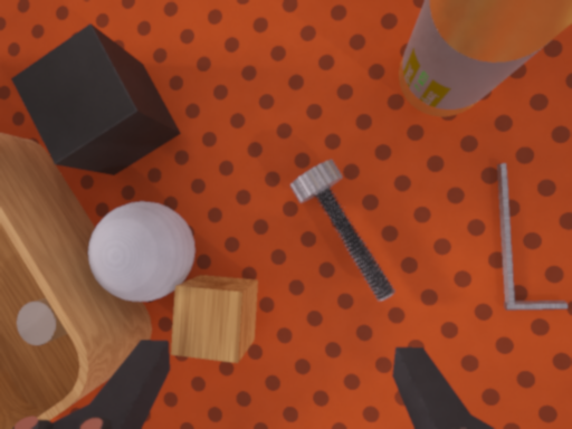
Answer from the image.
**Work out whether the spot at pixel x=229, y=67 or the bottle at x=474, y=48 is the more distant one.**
spot at pixel x=229, y=67

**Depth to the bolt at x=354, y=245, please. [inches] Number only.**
8.1

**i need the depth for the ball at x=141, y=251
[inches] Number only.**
7.4

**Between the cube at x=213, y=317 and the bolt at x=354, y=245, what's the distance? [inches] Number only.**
3.4

